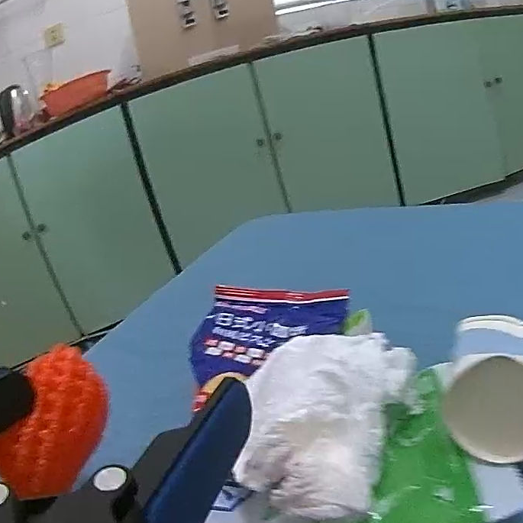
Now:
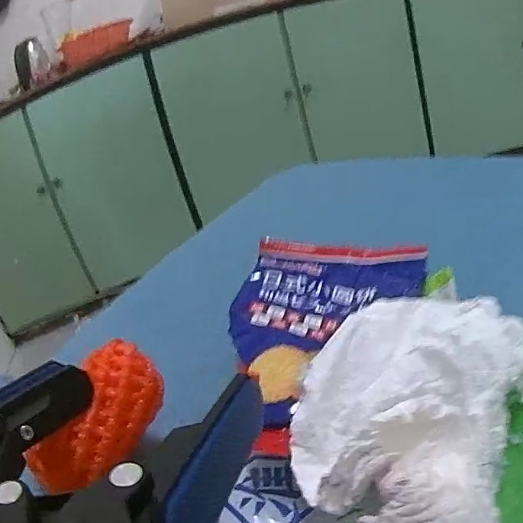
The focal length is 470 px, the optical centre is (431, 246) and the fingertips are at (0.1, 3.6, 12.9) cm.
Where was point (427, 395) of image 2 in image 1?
[322, 404]
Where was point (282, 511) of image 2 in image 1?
[228, 497]
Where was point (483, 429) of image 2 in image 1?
[364, 430]
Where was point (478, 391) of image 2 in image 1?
[360, 402]
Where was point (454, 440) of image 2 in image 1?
[342, 437]
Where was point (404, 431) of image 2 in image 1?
[302, 429]
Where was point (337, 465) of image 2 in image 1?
[254, 453]
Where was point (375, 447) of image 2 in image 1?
[281, 441]
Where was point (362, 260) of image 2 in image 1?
[297, 302]
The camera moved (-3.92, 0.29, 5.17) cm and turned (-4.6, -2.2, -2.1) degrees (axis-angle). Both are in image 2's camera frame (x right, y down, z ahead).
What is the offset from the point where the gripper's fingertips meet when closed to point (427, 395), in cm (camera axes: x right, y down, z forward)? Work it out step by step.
Same point in image 1: (322, 404)
Lens distortion: too large to triangulate
Depth ≈ 14.0 cm
Right of the camera ≈ -0.1 cm
Down from the camera ≈ 4.6 cm
Offset = (right, down, depth) - fingertips = (-0.1, 4.6, 14.0) - (0.1, 3.6, 12.9) = (-0.2, 1.0, 1.1) cm
Would the fingertips close on that exact spot? maybe
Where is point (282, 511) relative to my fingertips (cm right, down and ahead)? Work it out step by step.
Same point in image 1: (228, 497)
Lens distortion: too large to triangulate
Depth ≈ 14.3 cm
Right of the camera ≈ -5.3 cm
Down from the camera ≈ 9.5 cm
Offset = (right, down, depth) - fingertips = (-5.3, 9.5, 14.3) - (0.1, 3.6, 12.9) = (-5.4, 5.9, 1.4) cm
Would the fingertips close on that exact spot? no
